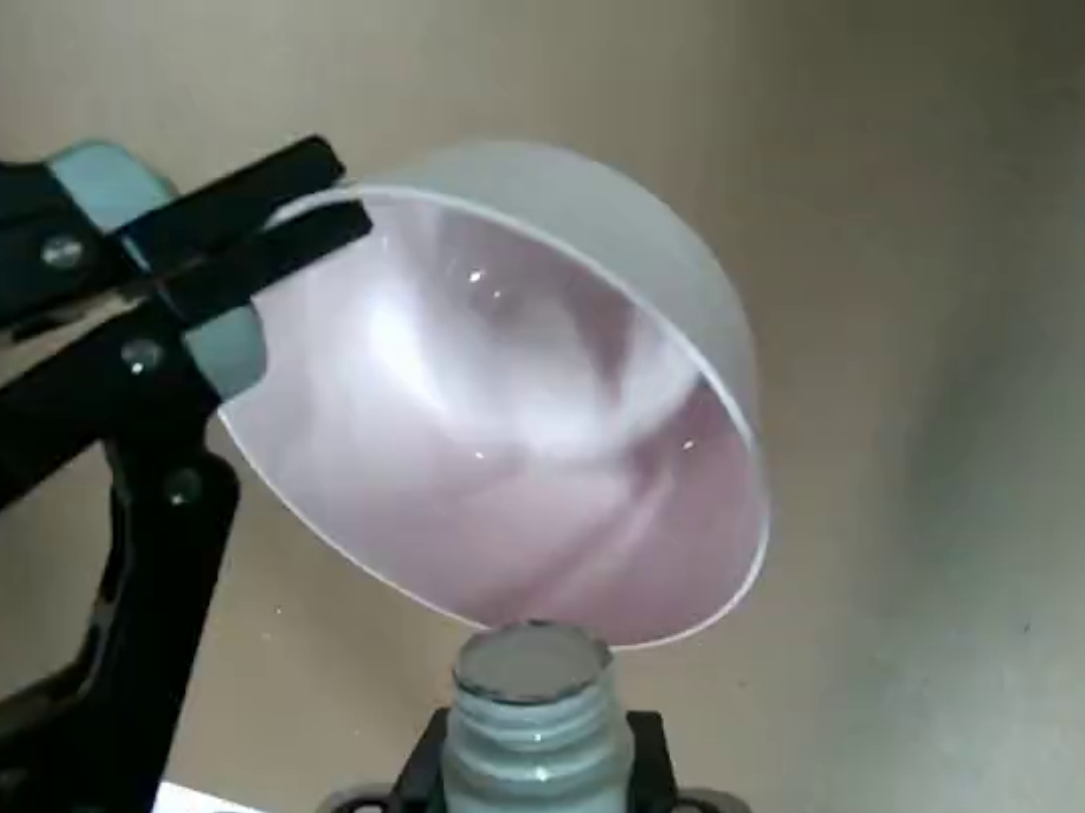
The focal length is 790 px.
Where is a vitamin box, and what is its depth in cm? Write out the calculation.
Location: (533, 775)
Edges: (444, 796), (628, 796)
Apparent size = 628 - 444 = 184 px
True size ≈ 2.8 cm
Distance from the camera = focal length · true size / apparent size = 790 · 2.8 / 184 = 12.0 cm
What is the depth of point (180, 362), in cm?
11.3
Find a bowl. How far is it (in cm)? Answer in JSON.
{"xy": [519, 432], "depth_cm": 21.1}
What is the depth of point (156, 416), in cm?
11.1
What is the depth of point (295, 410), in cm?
18.4
